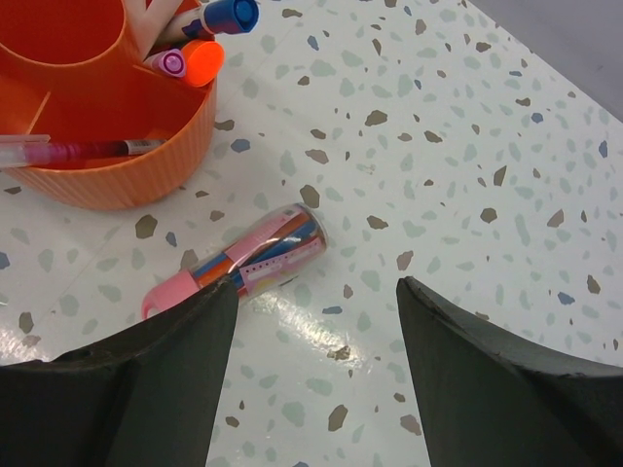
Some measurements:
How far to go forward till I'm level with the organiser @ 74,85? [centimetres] About 9.8 cm.
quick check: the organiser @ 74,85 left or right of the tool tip Should be left.
